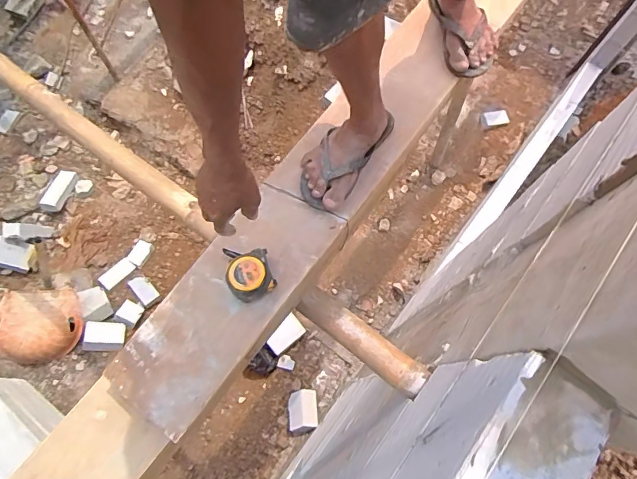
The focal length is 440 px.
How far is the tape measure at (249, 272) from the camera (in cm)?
74.3
